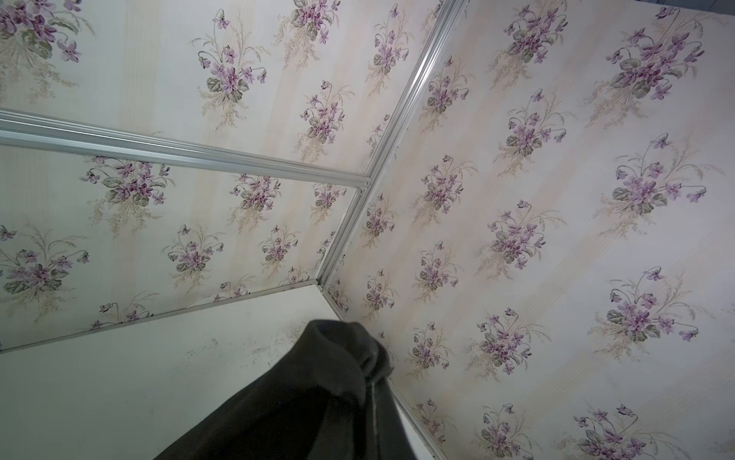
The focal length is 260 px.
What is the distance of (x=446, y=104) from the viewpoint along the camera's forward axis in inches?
26.67

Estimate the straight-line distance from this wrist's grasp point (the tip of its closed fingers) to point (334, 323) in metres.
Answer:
0.02

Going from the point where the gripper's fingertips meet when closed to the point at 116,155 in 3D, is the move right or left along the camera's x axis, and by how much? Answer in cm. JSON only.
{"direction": "left", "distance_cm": 35.4}

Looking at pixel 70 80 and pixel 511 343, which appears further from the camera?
pixel 511 343

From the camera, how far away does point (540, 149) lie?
554mm

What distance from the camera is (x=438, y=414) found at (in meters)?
0.71

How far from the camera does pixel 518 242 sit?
583mm

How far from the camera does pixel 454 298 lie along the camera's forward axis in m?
0.68

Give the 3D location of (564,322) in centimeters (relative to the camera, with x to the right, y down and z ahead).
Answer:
(41.7, 18.6, 53.3)

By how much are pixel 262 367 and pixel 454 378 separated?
48.8 cm

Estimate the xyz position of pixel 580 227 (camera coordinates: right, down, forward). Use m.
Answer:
(0.435, 0.001, 0.515)

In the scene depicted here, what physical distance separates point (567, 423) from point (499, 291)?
0.27 meters

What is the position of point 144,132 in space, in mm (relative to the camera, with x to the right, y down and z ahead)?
(-370, -149, 437)

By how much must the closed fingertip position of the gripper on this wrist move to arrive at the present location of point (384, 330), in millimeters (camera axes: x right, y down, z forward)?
(69, 260, 733)

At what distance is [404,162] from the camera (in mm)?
763

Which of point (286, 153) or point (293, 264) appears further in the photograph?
point (293, 264)

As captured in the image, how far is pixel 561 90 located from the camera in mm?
528

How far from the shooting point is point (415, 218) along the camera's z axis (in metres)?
0.75

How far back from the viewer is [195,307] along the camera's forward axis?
2.179 feet

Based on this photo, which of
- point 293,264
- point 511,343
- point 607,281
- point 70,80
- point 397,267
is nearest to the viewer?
point 70,80

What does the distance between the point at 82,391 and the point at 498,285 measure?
2.712 feet

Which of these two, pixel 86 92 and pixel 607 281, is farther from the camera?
pixel 607 281

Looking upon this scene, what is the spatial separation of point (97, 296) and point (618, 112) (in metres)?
1.05

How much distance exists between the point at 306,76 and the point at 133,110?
1.014 ft

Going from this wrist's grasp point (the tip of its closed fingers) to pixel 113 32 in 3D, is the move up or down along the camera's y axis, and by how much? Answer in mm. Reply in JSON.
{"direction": "up", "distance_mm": 303}

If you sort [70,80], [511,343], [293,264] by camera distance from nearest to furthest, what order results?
[70,80] < [511,343] < [293,264]

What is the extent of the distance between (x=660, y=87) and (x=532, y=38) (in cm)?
24.1
